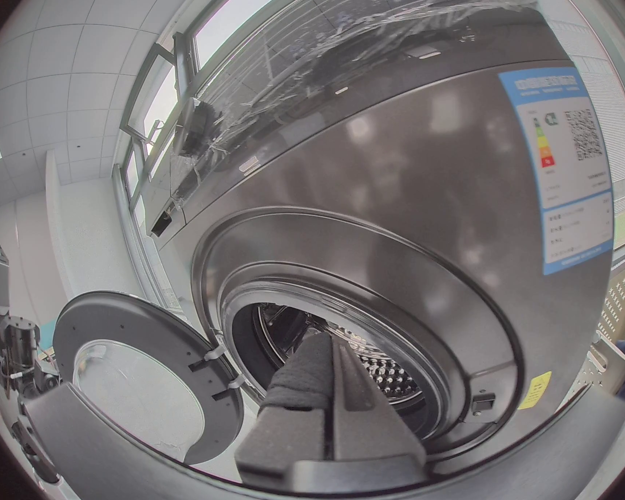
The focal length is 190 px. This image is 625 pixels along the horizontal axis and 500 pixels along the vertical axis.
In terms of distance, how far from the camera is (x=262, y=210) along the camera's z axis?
0.145m

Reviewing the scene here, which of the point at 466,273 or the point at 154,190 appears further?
the point at 154,190

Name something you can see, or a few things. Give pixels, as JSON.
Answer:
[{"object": "round door", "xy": [141, 366]}, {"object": "drum", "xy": [384, 373]}, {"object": "black cloth", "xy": [302, 377]}]

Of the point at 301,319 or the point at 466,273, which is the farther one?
the point at 301,319

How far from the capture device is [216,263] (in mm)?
221

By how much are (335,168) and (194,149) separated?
5.64 inches

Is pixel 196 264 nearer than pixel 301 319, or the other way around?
pixel 196 264

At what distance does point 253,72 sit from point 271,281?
0.578 ft

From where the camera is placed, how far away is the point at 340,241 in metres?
0.125

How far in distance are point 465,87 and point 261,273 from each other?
0.677ft

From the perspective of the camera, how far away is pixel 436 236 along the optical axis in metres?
0.090

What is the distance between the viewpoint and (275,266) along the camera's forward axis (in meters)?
0.172

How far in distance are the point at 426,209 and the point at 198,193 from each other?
0.680 feet

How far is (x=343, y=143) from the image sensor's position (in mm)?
96

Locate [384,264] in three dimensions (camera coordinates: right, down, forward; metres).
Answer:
(0.046, 0.010, 0.115)

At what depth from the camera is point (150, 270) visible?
8.876ft

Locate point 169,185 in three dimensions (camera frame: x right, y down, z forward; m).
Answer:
(-0.189, -0.081, 0.206)

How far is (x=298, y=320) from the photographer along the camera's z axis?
541 millimetres
